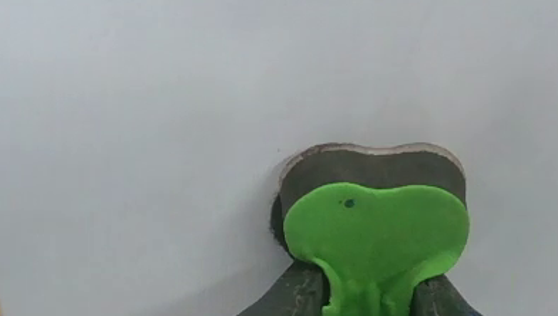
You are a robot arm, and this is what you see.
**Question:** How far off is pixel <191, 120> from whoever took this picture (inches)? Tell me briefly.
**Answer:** The distance between the lens and pixel <191, 120> is 5.1 inches.

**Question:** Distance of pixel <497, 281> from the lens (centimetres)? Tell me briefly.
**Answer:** Pixel <497, 281> lies at roughly 16.0 centimetres from the camera.

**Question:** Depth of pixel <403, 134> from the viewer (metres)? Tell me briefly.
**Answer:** Along the camera's viewing axis, pixel <403, 134> is 0.131 metres out.

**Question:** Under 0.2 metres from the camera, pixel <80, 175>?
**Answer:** yes

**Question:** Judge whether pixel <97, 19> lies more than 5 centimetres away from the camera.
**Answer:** yes

